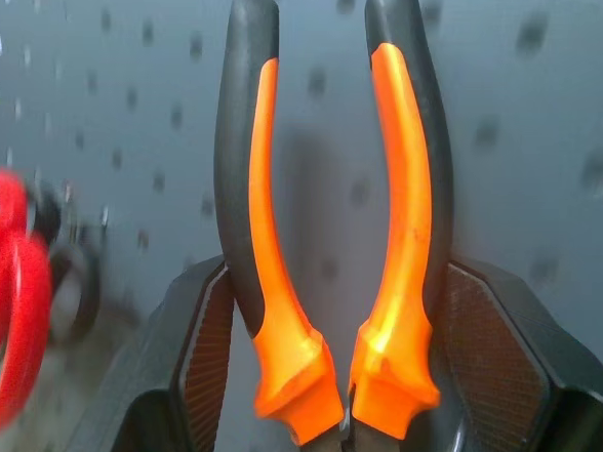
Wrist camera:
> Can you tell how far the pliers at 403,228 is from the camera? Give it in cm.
around 8.5 cm
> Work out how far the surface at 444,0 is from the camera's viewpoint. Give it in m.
around 0.100 m
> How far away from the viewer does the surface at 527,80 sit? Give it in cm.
around 9.4 cm
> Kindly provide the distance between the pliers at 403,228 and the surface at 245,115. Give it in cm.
around 4.0 cm
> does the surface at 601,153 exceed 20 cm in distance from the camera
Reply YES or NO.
NO
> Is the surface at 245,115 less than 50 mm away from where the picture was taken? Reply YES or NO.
NO
